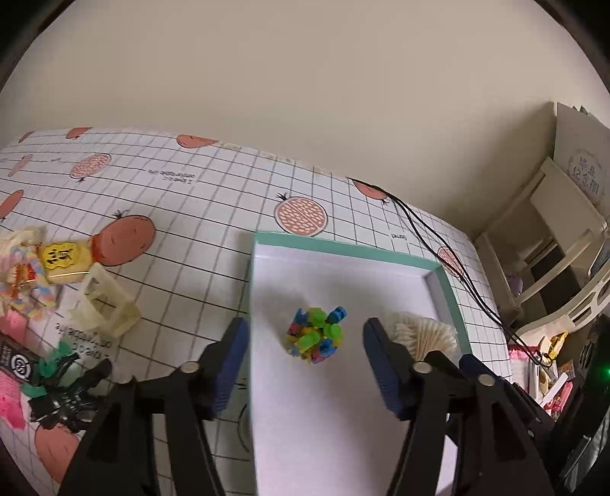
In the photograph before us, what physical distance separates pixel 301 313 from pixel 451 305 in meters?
0.197

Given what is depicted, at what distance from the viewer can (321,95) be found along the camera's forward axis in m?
0.295

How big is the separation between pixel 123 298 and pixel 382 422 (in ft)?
0.728

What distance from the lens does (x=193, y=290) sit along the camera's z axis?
0.178 m

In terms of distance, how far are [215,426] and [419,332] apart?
0.188 metres

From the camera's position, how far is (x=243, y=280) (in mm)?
199

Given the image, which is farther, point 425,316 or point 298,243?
point 425,316

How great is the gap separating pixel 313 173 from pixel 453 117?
27.8 cm

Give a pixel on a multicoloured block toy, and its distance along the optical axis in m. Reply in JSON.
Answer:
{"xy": [317, 336], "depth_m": 0.143}

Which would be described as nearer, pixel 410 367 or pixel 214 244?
pixel 410 367

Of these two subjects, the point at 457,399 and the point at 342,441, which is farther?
the point at 342,441

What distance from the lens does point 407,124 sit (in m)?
0.317

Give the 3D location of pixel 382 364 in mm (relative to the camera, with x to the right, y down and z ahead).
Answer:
(32, 42, 86)

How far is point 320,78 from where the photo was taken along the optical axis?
273 millimetres

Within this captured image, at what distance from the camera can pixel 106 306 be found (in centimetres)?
13.9

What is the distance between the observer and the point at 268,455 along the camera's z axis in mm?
120

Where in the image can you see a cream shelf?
(553, 237)

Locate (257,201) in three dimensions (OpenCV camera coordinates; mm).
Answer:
(-54, -71, 263)

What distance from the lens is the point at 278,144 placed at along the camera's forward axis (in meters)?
0.355
